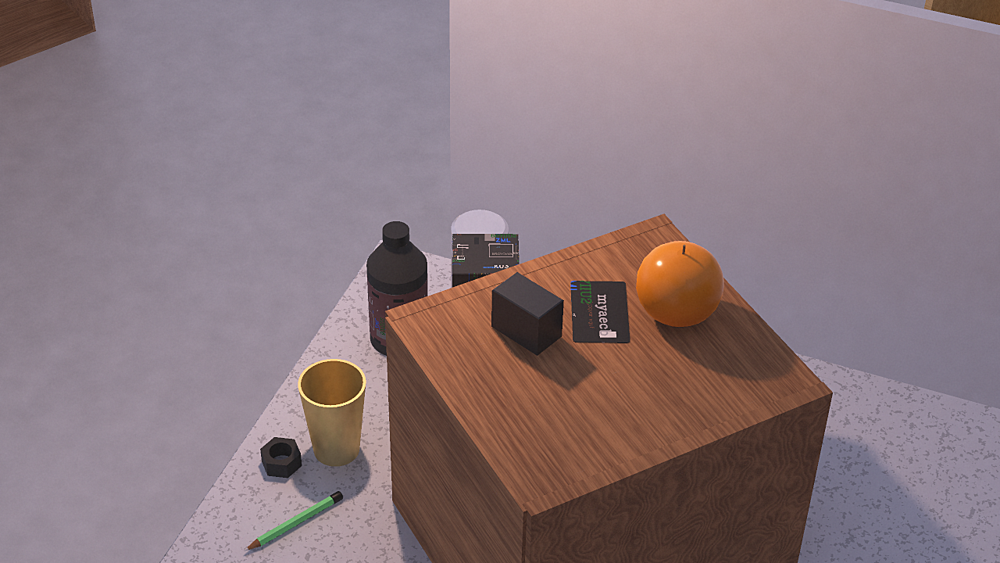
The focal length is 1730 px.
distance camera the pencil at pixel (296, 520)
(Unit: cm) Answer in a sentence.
I'd say 179 centimetres.
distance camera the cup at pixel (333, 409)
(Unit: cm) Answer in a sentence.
I'd say 179 centimetres.
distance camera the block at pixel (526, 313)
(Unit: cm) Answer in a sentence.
I'd say 159 centimetres.
